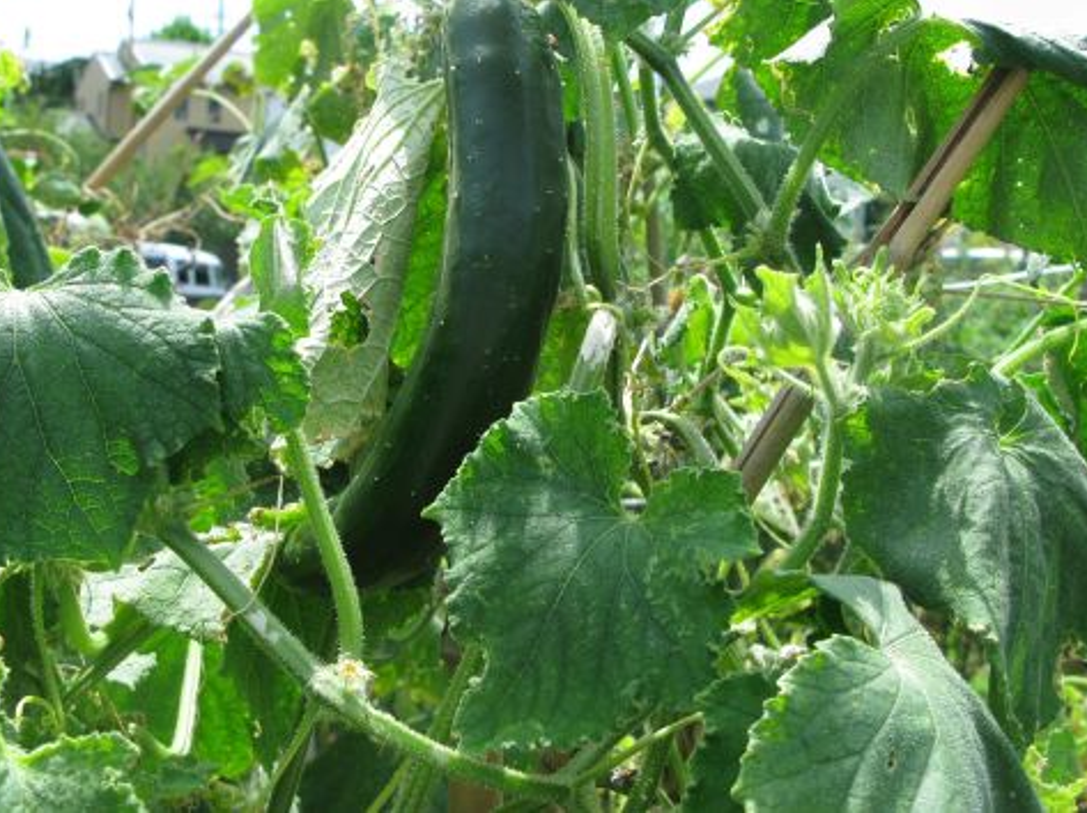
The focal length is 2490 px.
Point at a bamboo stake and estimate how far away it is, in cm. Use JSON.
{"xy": [902, 256], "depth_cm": 98.9}
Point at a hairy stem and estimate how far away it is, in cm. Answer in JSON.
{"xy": [334, 676], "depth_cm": 83.3}
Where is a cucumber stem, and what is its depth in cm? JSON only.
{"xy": [598, 155], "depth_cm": 97.6}
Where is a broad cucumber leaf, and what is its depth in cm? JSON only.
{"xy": [366, 256], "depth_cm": 98.8}
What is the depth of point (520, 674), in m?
0.808
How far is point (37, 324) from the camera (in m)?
0.823
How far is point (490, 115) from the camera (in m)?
0.930
